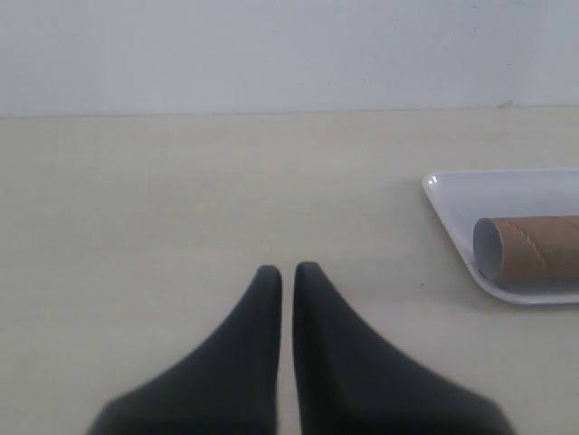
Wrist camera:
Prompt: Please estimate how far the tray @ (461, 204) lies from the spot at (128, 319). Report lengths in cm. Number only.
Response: 33.9

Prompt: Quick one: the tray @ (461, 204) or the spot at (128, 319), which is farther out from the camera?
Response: tray @ (461, 204)

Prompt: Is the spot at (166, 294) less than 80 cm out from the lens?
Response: yep

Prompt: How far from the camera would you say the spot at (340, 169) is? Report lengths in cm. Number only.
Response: 53.7

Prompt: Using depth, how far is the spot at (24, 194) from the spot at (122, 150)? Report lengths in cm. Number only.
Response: 12.8

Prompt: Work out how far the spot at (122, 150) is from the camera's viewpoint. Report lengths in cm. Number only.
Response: 58.3

